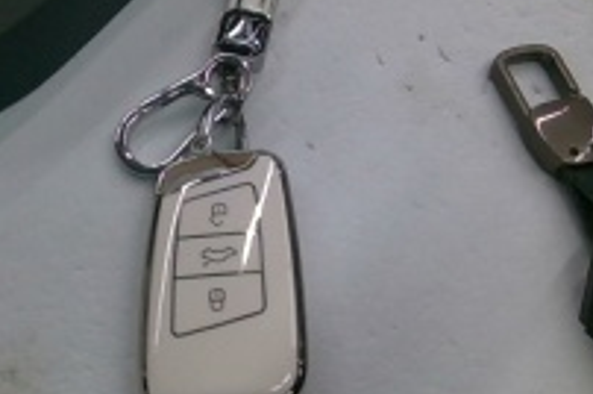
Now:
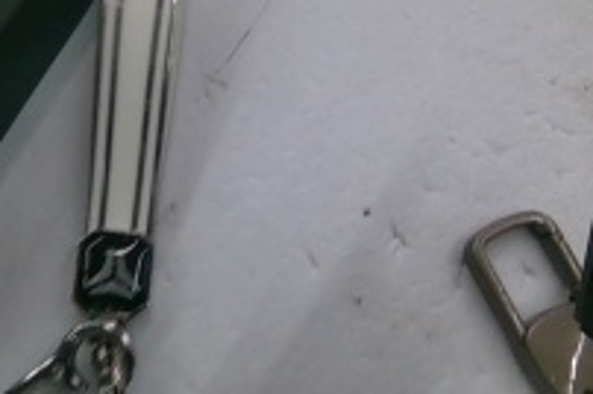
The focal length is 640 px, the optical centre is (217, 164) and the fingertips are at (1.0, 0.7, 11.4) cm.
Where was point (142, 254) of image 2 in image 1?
[263, 26]
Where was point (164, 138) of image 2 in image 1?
out of view
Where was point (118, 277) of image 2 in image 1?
[246, 35]
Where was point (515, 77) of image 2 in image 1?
out of view
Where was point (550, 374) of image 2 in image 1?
[546, 138]
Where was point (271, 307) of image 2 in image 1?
[347, 82]
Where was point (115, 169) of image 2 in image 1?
out of view
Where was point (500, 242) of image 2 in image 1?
[517, 66]
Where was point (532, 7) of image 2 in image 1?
out of view
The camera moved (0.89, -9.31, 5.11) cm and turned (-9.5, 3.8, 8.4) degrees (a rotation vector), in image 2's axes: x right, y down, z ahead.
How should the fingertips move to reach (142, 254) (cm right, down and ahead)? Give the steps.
In image 1: (263, 26)
Lens distortion: small
Corrected for the turn = (263, 26) rotated by (9.5, -3.8, -8.4) degrees = (192, -92)
Parallax in y = -92 - 254 = -346 px
Pixels from centre = -92 - 164 = -256 px
Depth = (focal length * move down - pixels from centre * move ahead) / parallax = (640 * (-9.31) - (-256) * 5.11) / (-346) = (-5958.4 - (-1308.16)) / (-346) = -4650.24 / (-346) = 13.4 cm
Right of the camera = (x - centre x) * depth / focal length = (142 - 217) * 13.4 / 640 = -1.6 cm
Down from the camera = (y - centre y) * depth / focal length = (254 - 164) * 13.4 / 640 = 1.9 cm
From the fingertips = (right, down, depth) - fingertips = (-1.6, 1.9, 13.4) - (1.0, 0.7, 11.4) = (-2.6, 1.2, 2.0) cm
Between the fingers? no
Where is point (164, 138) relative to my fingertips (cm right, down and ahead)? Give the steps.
In image 1: out of view, so can't triangulate
Depth by eye ~ 14.5 cm
Right of the camera = (x - centre x) * depth / focal length = (164 - 217) * 14.5 / 640 = -1.2 cm
Down from the camera = (y - centre y) * depth / focal length = (138 - 164) * 14.5 / 640 = -0.6 cm
From the fingertips = (right, down, depth) - fingertips = (-1.2, -0.6, 14.5) - (1.0, 0.7, 11.4) = (-2.2, -1.3, 3.1) cm
Between the fingers? no
